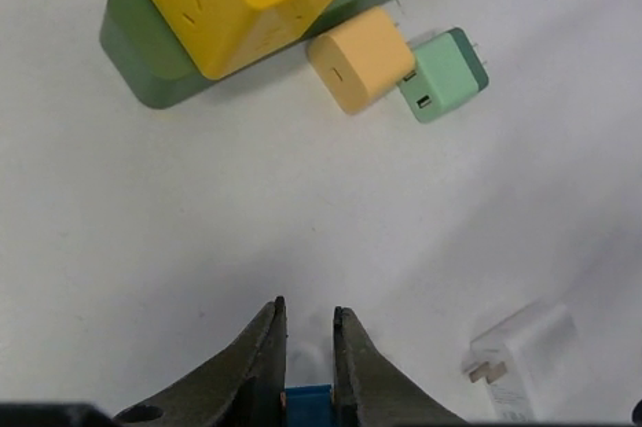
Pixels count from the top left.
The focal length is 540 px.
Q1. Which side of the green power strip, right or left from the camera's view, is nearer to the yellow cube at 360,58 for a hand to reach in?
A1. right

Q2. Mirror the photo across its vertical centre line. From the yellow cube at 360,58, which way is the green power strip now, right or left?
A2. right

